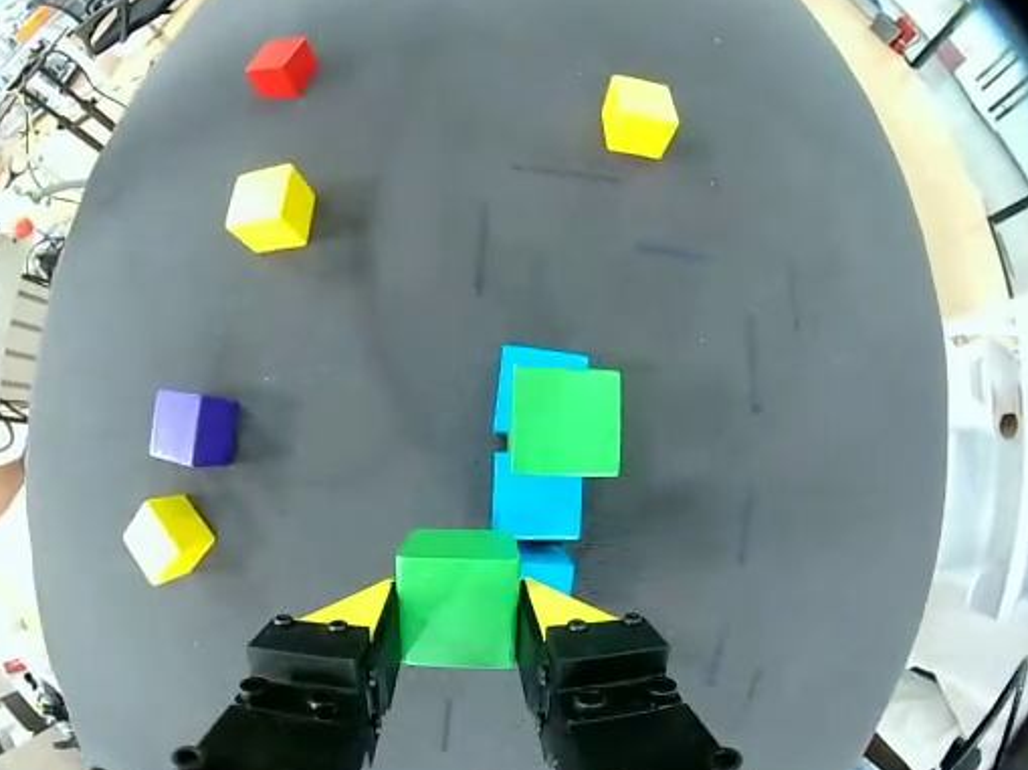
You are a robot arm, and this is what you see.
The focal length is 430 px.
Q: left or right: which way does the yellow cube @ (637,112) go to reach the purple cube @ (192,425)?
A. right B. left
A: B. left
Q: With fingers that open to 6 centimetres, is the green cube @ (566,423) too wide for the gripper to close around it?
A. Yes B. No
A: B. No
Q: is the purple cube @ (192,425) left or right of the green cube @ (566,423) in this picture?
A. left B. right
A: A. left
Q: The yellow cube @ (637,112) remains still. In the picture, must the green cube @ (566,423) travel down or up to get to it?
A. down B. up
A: B. up
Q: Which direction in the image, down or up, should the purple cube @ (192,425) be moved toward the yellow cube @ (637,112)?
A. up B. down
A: A. up
